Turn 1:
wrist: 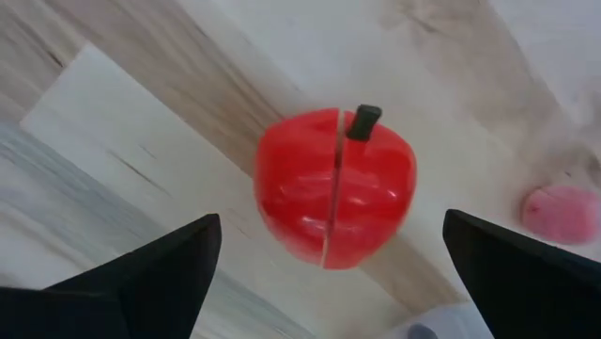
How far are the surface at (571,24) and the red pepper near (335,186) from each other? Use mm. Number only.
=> 144
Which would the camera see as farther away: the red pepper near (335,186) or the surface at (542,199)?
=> surface at (542,199)
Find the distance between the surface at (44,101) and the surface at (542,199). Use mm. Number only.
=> 227
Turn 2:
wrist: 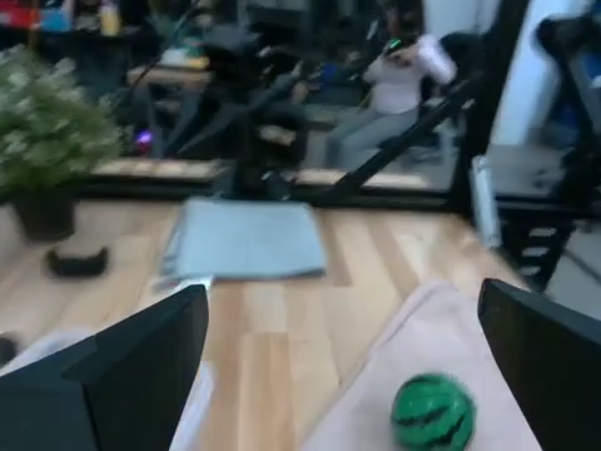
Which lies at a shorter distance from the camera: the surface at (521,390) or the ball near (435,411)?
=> surface at (521,390)
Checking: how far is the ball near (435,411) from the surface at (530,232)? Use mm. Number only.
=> 596
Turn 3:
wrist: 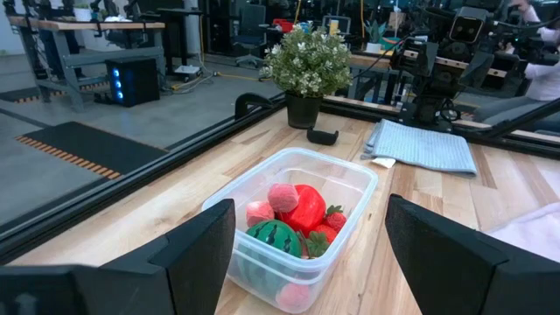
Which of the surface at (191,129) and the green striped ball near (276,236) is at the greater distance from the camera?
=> surface at (191,129)
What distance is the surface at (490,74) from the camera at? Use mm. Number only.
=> 492
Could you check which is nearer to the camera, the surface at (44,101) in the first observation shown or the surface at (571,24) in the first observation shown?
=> surface at (44,101) in the first observation shown
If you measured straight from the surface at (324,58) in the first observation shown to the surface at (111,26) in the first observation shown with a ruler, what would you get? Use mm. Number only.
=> 83
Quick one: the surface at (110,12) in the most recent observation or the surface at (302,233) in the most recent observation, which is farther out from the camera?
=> surface at (110,12) in the most recent observation
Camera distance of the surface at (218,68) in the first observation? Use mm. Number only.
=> 122
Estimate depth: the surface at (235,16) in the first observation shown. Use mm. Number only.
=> 118
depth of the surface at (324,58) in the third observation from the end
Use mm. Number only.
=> 128
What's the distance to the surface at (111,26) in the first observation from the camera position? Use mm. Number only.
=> 113
